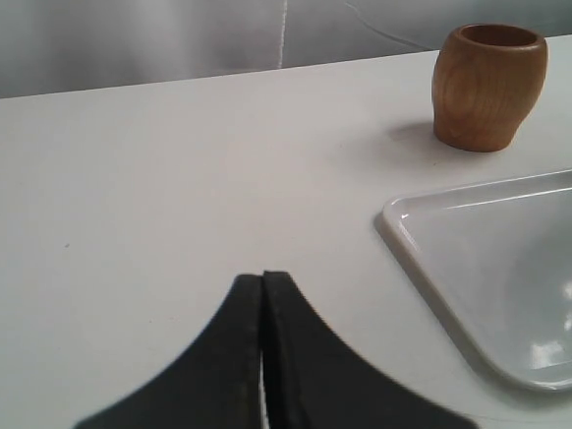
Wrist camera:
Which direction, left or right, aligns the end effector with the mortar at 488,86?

Right, as far as I can tell.

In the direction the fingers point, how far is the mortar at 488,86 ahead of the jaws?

314 mm in the pointing direction.

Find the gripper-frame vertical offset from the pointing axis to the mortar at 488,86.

17 mm up relative to the gripper axis.

